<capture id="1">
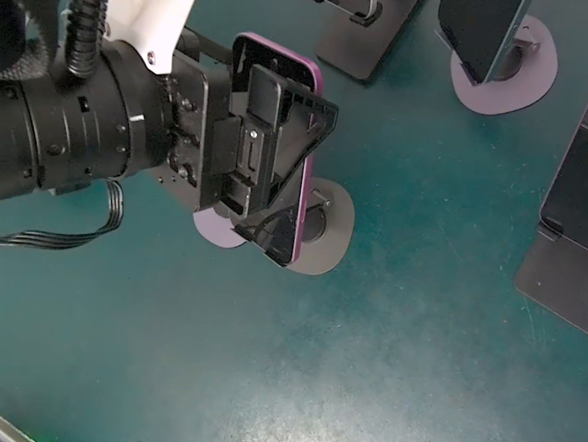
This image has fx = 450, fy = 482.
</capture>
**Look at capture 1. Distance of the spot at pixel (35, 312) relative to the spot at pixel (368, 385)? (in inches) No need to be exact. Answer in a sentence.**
From the spot at pixel (368, 385) to the spot at pixel (35, 312) it is 16 in.

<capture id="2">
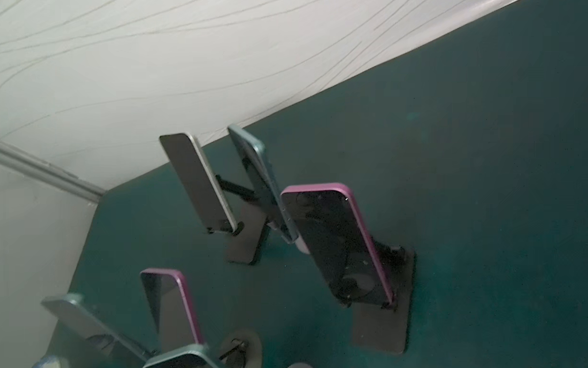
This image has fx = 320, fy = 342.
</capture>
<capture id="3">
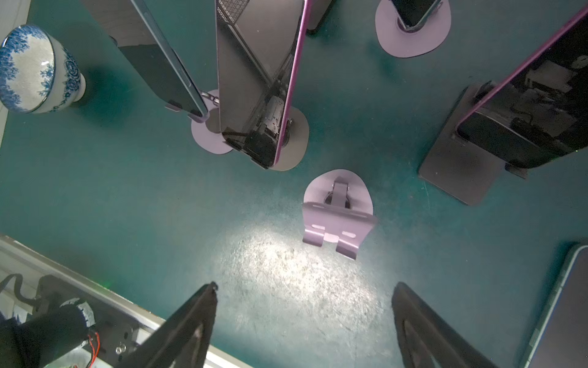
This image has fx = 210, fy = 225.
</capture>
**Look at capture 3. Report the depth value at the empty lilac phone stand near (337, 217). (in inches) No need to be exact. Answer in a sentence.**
The camera is separated from the empty lilac phone stand near (337, 217) by 6 in.

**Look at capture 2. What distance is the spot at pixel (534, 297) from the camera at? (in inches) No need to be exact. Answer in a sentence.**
The spot at pixel (534, 297) has a depth from the camera of 11 in.

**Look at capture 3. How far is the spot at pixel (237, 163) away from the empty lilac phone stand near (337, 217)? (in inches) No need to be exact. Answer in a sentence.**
A string stretched from the spot at pixel (237, 163) to the empty lilac phone stand near (337, 217) would measure 7 in.

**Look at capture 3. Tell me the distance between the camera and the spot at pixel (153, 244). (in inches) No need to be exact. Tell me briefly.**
The depth of the spot at pixel (153, 244) is 12 in.

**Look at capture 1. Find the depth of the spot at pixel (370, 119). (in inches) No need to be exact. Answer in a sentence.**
From the look of it, the spot at pixel (370, 119) is 16 in from the camera.

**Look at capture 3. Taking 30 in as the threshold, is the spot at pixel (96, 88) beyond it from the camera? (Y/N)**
N

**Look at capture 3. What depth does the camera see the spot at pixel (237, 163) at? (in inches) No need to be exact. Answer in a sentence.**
The spot at pixel (237, 163) lies at roughly 11 in from the camera.

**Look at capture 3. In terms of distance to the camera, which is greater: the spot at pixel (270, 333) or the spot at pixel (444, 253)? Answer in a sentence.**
Checking the spot at pixel (270, 333) against the spot at pixel (444, 253), the farther from the camera turns out to be the spot at pixel (270, 333).

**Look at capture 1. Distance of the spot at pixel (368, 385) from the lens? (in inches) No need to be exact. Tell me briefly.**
The spot at pixel (368, 385) sits 14 in from the camera.

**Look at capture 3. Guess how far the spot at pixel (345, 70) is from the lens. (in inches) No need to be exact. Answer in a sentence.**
The spot at pixel (345, 70) lies at roughly 10 in from the camera.

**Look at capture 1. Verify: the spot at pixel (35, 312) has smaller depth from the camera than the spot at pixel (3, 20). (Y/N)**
N

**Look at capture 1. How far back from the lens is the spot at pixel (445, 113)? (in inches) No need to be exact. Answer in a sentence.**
The spot at pixel (445, 113) appears at a camera distance of 15 in.

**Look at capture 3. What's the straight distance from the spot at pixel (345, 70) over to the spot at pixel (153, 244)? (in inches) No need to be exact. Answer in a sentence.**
In the real scene, the spot at pixel (345, 70) and the spot at pixel (153, 244) are separated by 14 in, point to point.

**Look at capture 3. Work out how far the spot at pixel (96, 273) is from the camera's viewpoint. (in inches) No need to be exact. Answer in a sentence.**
The depth at the spot at pixel (96, 273) is 13 in.

